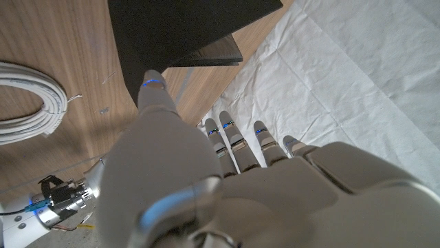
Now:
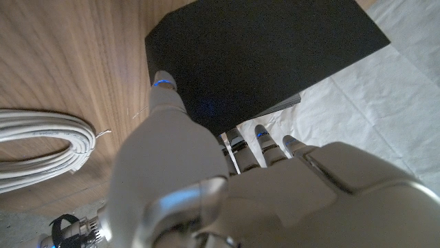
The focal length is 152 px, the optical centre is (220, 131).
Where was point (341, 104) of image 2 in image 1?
[287, 75]
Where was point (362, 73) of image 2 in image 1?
[300, 48]
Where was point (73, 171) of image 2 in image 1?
[46, 134]
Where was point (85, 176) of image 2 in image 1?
[57, 152]
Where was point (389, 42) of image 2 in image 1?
[282, 4]
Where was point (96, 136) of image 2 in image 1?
[67, 100]
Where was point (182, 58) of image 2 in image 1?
[139, 13]
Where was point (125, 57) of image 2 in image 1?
[91, 17]
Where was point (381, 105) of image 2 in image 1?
[314, 73]
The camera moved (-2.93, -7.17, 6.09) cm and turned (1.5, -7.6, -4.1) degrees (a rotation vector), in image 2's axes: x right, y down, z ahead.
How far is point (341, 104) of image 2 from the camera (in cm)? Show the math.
Same point in image 1: (287, 75)
Lens distortion: small, but non-square pixels can throw off triangulation
Estimated depth ≈ 41.6 cm
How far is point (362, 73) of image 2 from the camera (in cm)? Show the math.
Same point in image 1: (300, 48)
Lens distortion: small, but non-square pixels can throw off triangulation
Estimated depth ≈ 37.1 cm
